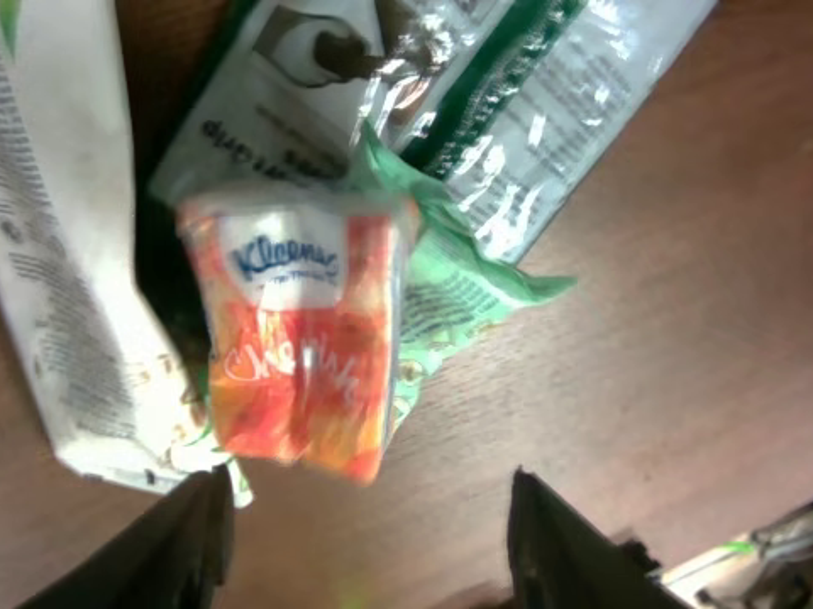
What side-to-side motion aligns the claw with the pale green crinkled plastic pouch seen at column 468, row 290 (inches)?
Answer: 1.2 inches right
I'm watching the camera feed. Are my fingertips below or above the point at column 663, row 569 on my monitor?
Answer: above
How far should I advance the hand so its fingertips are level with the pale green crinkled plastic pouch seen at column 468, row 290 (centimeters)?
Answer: 7.1 centimeters
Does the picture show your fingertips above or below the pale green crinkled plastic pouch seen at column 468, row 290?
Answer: below
